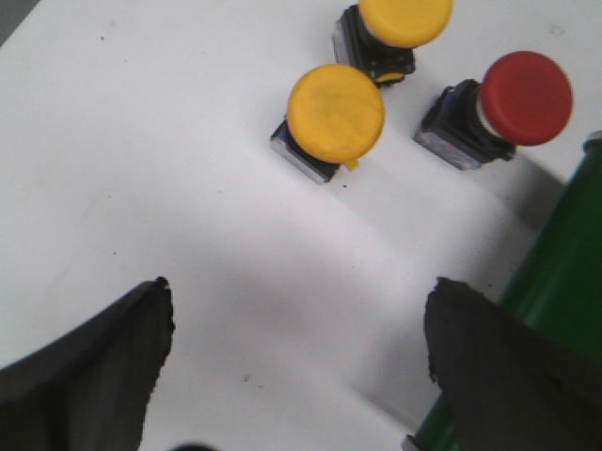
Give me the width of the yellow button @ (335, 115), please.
3.7 cm
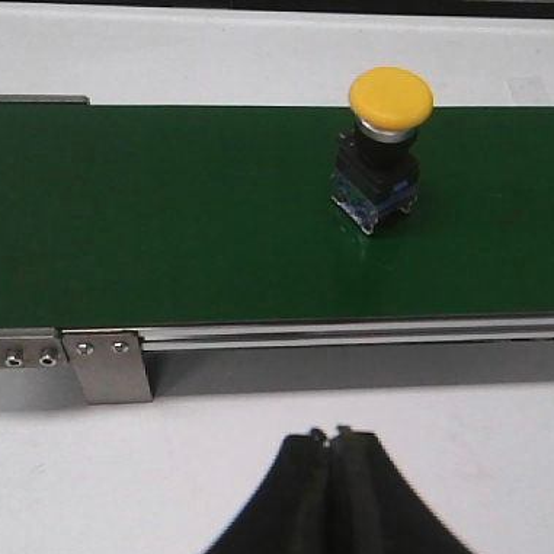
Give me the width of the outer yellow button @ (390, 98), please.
3.7 cm
